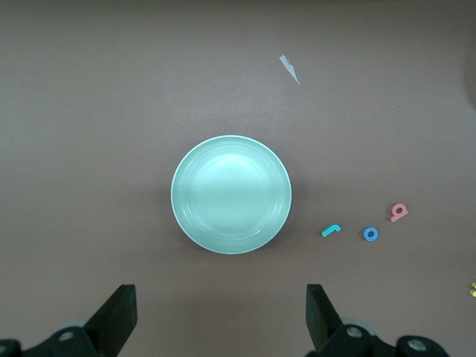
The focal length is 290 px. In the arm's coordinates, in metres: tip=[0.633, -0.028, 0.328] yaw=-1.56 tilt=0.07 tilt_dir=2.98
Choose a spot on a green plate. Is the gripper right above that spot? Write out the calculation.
Green plate: pixel (230, 193)
Where the gripper would land: (236, 188)
Error right in the image: about -0.010 m
Error up in the image: about -0.009 m
Image right, in the arm's axes = (cos(yaw), sin(yaw)) = (cos(-1.56), sin(-1.56)) = (0.011, -1.000)
Image up, in the arm's axes = (-sin(yaw), cos(yaw)) = (1.000, 0.011)
Move = error right * image right + error up * image up = -0.010 * (0.011, -1.000) + (-0.009) * (1.000, 0.011) = (-0.009, 0.010) m
Goal = tip + move = (0.633, -0.028) + (-0.009, 0.010) = (0.624, -0.018) m
Distance to move = sqrt((-0.009)^2 + 0.010^2) = 0.013 m
Lined up (within 0.02 m)? 0.013 < 0.02, so yes
